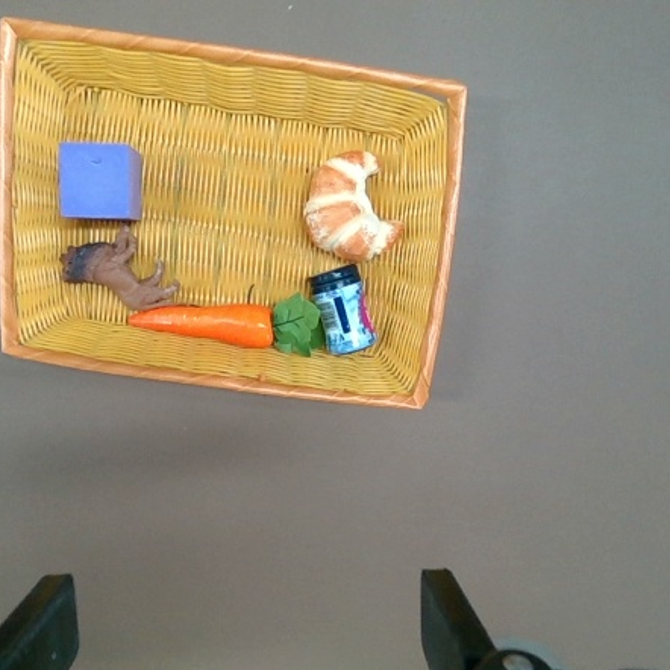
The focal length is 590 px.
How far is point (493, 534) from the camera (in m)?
0.625
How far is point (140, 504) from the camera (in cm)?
61.3
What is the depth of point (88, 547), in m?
0.620
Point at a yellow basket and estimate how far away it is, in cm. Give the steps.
Location: (231, 128)
Edges: (194, 382), (238, 49)
Size in the image = √((238 − 194)² + (382 − 49)²) = 336 px
Real size ≈ 28.5 cm
Distance = focal length × real size ÷ size in the image = 590 × 28.5 ÷ 336 = 50.0 cm
